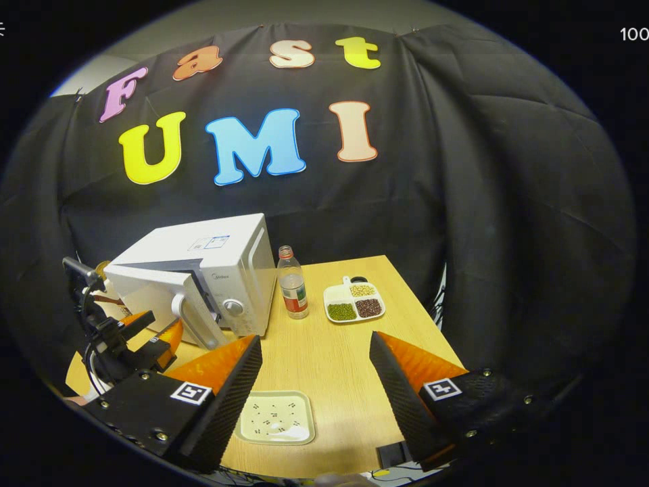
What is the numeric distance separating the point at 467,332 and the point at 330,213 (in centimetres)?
77.4

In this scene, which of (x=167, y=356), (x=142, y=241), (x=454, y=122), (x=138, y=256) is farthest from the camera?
(x=454, y=122)

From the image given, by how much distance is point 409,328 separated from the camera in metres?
0.45

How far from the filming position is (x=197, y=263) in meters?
0.36

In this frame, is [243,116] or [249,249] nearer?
[249,249]

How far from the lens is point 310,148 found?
0.73m

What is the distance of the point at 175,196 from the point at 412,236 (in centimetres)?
99.5

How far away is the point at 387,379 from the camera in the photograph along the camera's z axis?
99 millimetres

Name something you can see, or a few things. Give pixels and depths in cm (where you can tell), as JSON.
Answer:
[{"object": "door handle", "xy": [193, 323], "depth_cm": 30.3}, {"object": "microwave", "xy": [217, 260], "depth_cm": 35.6}, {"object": "clear bottle", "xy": [293, 284]}, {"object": "pale square plate", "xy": [276, 417]}]

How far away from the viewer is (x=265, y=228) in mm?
614

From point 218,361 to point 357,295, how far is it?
517 mm

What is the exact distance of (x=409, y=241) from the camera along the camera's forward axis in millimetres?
895

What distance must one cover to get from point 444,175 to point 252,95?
2.578 ft

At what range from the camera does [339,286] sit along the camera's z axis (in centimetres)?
62.8

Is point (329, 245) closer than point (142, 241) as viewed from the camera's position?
No

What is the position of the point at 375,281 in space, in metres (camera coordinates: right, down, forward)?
(0.160, 0.134, 0.654)

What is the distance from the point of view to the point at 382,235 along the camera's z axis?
885 mm

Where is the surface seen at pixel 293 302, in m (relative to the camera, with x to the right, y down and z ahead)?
(-0.073, 0.160, 0.496)
